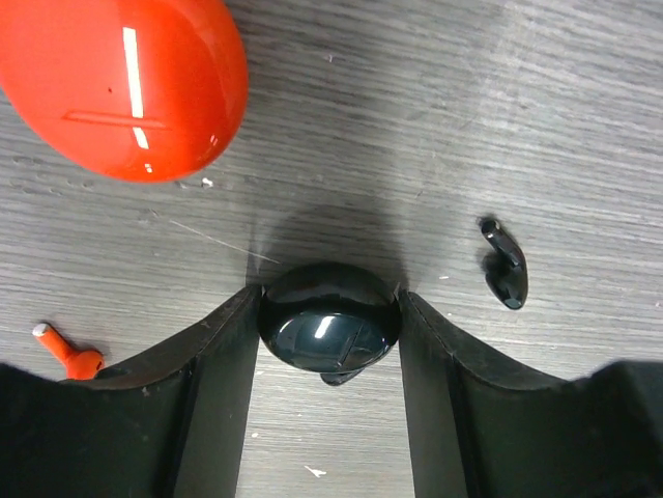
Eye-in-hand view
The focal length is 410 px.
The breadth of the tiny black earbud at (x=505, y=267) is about 1.4 centimeters.
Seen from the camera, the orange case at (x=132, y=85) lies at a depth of 7.6 centimeters.
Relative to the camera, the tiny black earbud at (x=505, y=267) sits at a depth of 13.6 centimeters.
